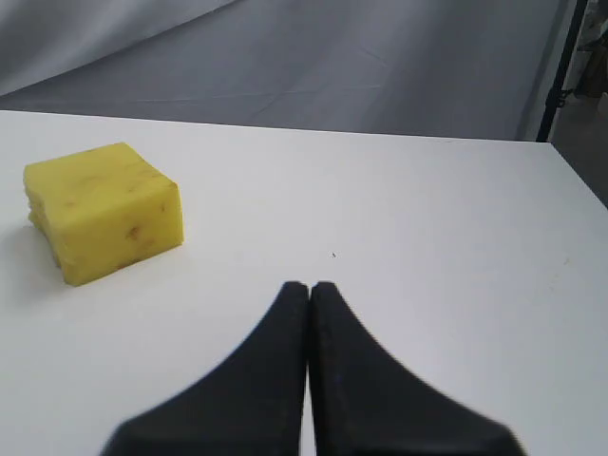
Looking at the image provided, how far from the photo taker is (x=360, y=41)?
95.9 centimetres

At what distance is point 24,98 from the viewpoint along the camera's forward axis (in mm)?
1087

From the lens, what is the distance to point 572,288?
1.352 feet

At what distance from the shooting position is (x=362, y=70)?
0.990 metres

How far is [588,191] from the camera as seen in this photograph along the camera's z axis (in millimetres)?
558

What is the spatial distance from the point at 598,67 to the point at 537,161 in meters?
2.680

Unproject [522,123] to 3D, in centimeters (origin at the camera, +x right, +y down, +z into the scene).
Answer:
(48.4, -18.7, 104.3)

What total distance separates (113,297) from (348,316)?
0.334 metres

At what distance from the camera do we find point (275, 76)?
1.005 metres

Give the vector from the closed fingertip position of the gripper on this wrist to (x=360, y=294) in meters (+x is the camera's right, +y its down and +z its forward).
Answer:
(0.047, 0.039, 0.276)

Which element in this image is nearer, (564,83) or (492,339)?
(492,339)

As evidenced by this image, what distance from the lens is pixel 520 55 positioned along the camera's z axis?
3.176 ft

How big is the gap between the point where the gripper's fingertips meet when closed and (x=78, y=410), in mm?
247

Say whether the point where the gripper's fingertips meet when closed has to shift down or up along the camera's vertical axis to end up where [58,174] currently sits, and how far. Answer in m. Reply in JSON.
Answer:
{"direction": "up", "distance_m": 0.064}

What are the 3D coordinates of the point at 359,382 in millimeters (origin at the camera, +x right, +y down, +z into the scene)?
(9, 26, 71)

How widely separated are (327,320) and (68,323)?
0.328 meters

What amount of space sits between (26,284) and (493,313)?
15.15 inches

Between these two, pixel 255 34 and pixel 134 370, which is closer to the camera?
pixel 134 370

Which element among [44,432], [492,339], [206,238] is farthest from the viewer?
[206,238]

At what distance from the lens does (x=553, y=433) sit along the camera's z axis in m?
0.297

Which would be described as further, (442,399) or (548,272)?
(548,272)

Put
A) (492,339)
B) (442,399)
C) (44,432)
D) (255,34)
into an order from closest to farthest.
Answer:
(442,399) → (44,432) → (492,339) → (255,34)

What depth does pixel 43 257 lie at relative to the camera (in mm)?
420

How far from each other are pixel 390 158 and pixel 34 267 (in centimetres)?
41.9

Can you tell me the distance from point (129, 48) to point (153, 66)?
59 millimetres

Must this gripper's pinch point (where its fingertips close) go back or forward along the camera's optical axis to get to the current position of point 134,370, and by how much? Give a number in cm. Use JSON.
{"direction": "forward", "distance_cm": 20.6}

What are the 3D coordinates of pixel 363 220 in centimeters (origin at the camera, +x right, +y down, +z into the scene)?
(6.3, 1.3, 48.9)
